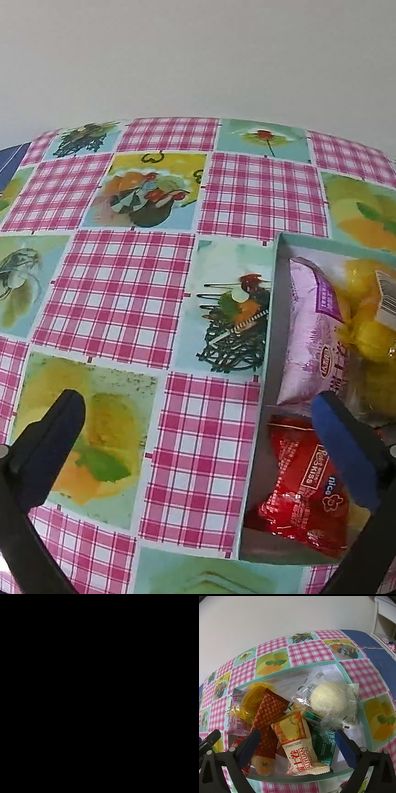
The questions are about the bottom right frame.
### Work out how far the shallow teal-rimmed box at (346,674) is from the camera's viewpoint.
17.9 centimeters

### Quick sanity check: the surface at (316,670) more than 50 centimeters out from the camera?
Nope

### If I'm looking through this camera, how far away is the surface at (263,748)?
12.5 centimeters

### Let me know the depth of the surface at (321,664).
21.2 centimeters

### How far is the shallow teal-rimmed box at (346,674) to the surface at (253,772)?
29.9 centimeters

### Along the viewing direction, how far away is the surface at (294,630)?
32.3 centimeters

### Where along the depth axis is the surface at (313,742), counting from the camera?
12.6 centimeters

